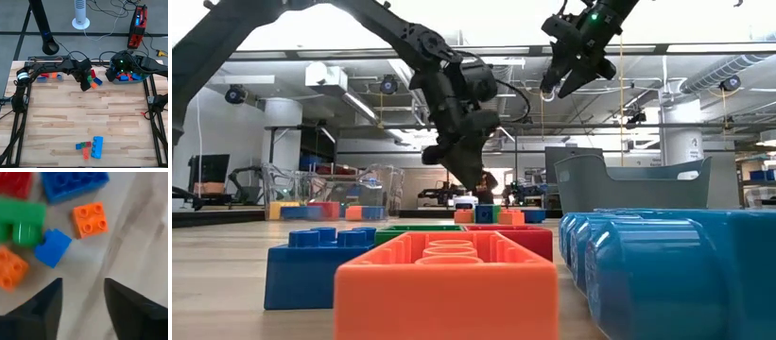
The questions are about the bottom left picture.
The camera is separated from the green brick at (7, 219) by 12.9 centimeters.
In the photo, the green brick at (7, 219) is found to the left of the gripper.
